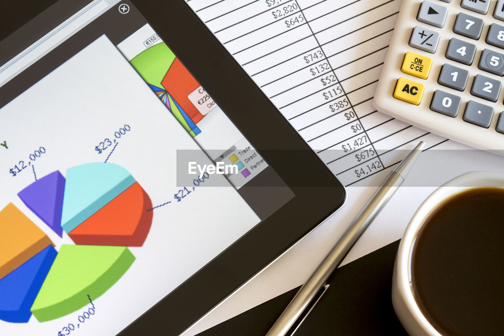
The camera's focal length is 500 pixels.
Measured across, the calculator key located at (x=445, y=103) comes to 1.2 cm.
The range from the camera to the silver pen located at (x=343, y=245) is 22.1 cm.
